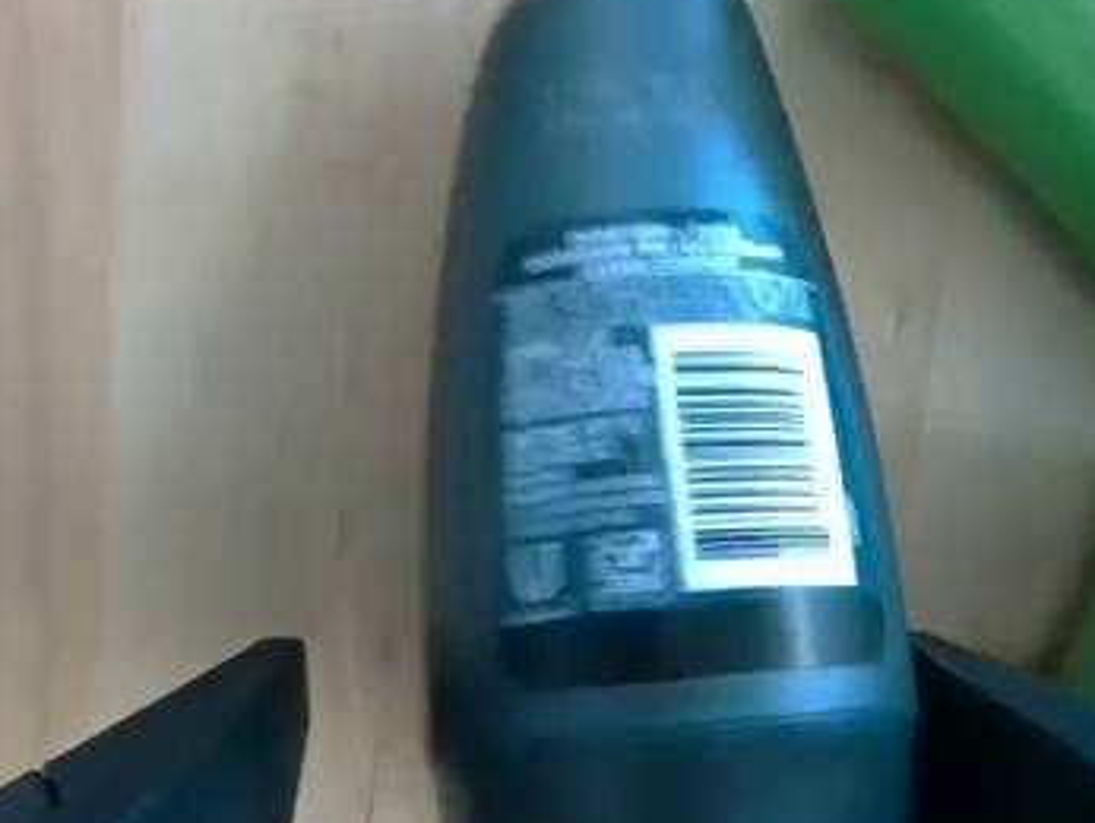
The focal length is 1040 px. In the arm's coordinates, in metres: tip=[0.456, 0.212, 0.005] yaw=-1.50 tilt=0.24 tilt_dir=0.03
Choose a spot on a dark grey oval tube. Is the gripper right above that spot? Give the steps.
Dark grey oval tube: pixel (669, 428)
Where the gripper would land: (624, 699)
Error right in the image ~ 0.000 m
Error up in the image ~ 0.029 m
Image right, in the arm's axes = (cos(yaw), sin(yaw)) = (cos(-1.50), sin(-1.50)) = (0.071, -0.997)
Image up, in the arm's axes = (-sin(yaw), cos(yaw)) = (0.997, 0.071)
Move = error right * image right + error up * image up = 0.000 * (0.071, -0.997) + 0.029 * (0.997, 0.071) = (0.029, 0.002) m
Target = tip + move = (0.456, 0.212) + (0.029, 0.002) = (0.485, 0.214) m
Length of the move = sqrt(0.029**2 + 0.002**2) = 0.029 m
Lined up (within 0.02 m)? 0.029 >= 0.02, so no
